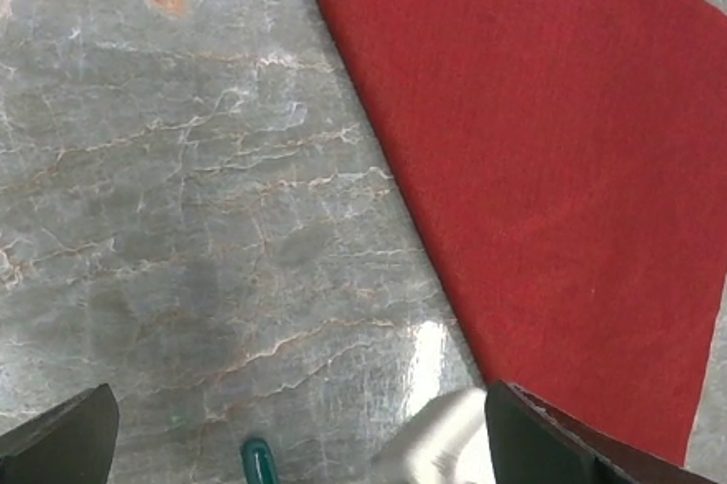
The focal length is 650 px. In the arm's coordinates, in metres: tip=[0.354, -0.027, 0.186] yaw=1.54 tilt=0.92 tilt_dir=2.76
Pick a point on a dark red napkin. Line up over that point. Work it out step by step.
Dark red napkin: at (564, 103)
Going straight down, the gripper lands at: (154, 347)
Offset right in the picture: about 0.255 m
Offset up in the picture: about 0.144 m
Picture right, in the arm's axes = (cos(yaw), sin(yaw)) = (cos(1.54), sin(1.54)) = (0.031, 1.000)
Picture up, in the arm's axes = (-sin(yaw), cos(yaw)) = (-1.000, 0.031)
Move = offset right * picture right + offset up * picture up = 0.255 * (0.031, 1.000) + 0.144 * (-1.000, 0.031) = (-0.136, 0.259) m
Target = tip + move = (0.354, -0.027) + (-0.136, 0.259) = (0.218, 0.232) m
Length of the move = sqrt((-0.136)^2 + 0.259^2) = 0.293 m
Lined up to begin with (within 0.02 m)? 0.293 >= 0.02, so no
